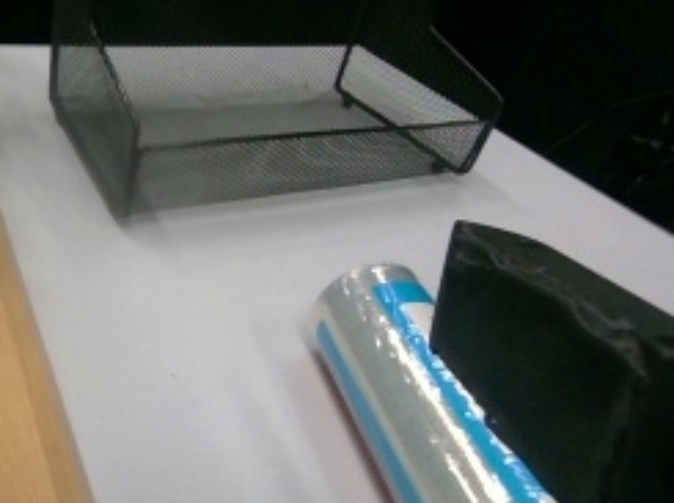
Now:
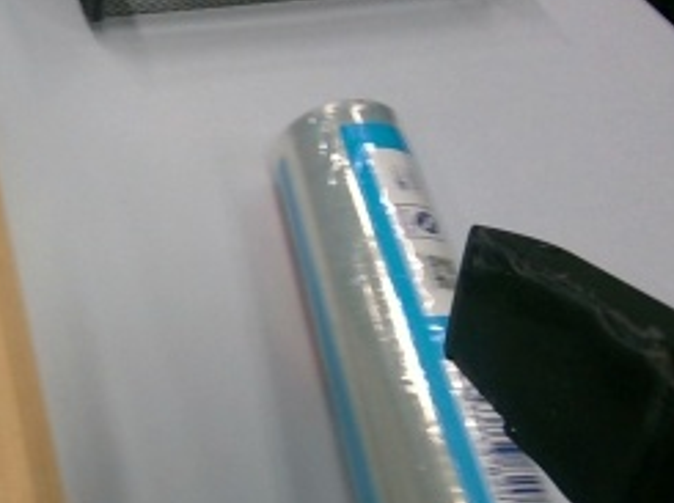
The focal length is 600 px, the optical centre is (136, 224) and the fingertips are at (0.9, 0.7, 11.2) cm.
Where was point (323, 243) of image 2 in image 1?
[379, 396]
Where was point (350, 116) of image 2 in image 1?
[377, 279]
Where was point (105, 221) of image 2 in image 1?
[159, 396]
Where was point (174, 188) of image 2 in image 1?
[219, 361]
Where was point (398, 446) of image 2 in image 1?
out of view
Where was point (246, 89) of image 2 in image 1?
[265, 269]
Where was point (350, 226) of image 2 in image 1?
[402, 377]
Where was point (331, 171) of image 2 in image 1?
[372, 327]
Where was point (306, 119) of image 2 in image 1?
[336, 286]
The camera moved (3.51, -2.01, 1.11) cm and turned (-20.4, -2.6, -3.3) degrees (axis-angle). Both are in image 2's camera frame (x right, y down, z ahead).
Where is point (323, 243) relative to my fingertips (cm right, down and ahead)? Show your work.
Match in image 1: (379, 396)
Lens distortion: small
With the camera's turn undone = (379, 396) rotated by (20.4, 2.6, 3.3) degrees = (397, 193)
Shift in x = 397 - 323 = 74 px
Pixels from centre = 397 - 136 = 261 px
Depth = (focal length · move right - pixels from centre · move ahead) / shift = (600 · 3.51 - 261 · 1.11) / 74 = (2106 - 289.71) / 74 = 1816.29 / 74 = 24.5 cm
Right of the camera = (x - centre x) · depth / focal length = (323 - 136) · 24.5 / 600 = 7.6 cm
Down from the camera = (y - centre y) · depth / focal length = (243 - 224) · 24.5 / 600 = 0.8 cm
Offset = (right, down, depth) - fingertips = (7.6, 0.8, 24.5) - (0.9, 0.7, 11.2) = (6.7, 0.1, 13.3) cm
Is that point where the fingertips would close? no
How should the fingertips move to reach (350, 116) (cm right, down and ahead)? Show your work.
Match in image 1: (377, 279)
Lens distortion: small
With the camera's turn undone = (377, 279) rotated by (20.4, 2.6, 3.3) degrees = (419, 76)
Shift in x = 419 - 350 = 69 px
Pixels from centre = 419 - 136 = 283 px
Depth = (focal length · move right - pixels from centre · move ahead) / shift = (600 · 3.51 - 283 · 1.11) / 69 = (2106 - 314.13) / 69 = 1791.87 / 69 = 26.0 cm
Right of the camera = (x - centre x) · depth / focal length = (350 - 136) · 26.0 / 600 = 9.3 cm
Down from the camera = (y - centre y) · depth / focal length = (116 - 224) · 26.0 / 600 = -4.7 cm
Offset = (right, down, depth) - fingertips = (9.3, -4.7, 26.0) - (0.9, 0.7, 11.2) = (8.4, -5.4, 14.8) cm
Is that point where the fingertips would close? no
